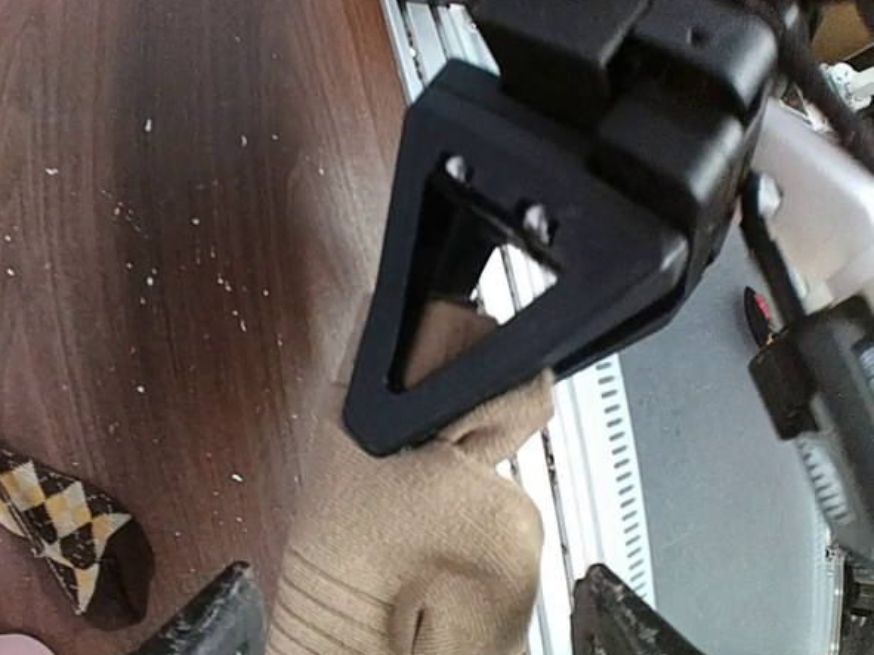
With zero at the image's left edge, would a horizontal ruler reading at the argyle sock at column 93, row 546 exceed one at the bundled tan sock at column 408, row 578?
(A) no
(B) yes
A
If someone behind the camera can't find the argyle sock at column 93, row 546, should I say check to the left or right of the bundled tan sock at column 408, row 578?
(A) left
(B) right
A
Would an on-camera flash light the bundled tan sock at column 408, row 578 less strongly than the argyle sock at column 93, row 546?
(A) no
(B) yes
A
